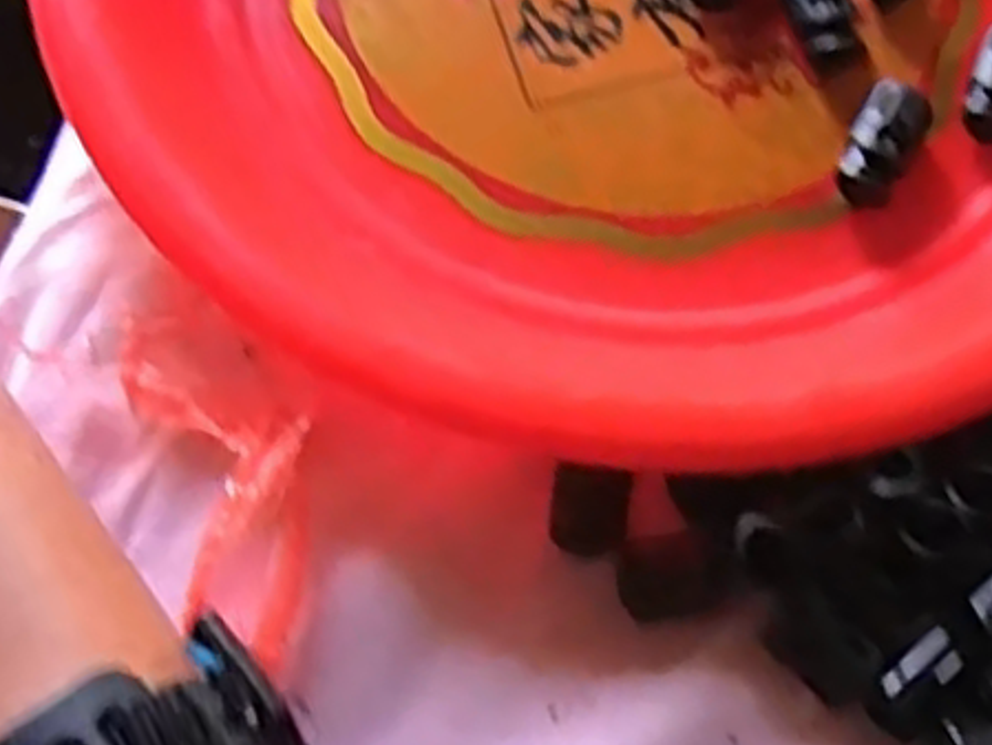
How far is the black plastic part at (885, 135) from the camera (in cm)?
28.7
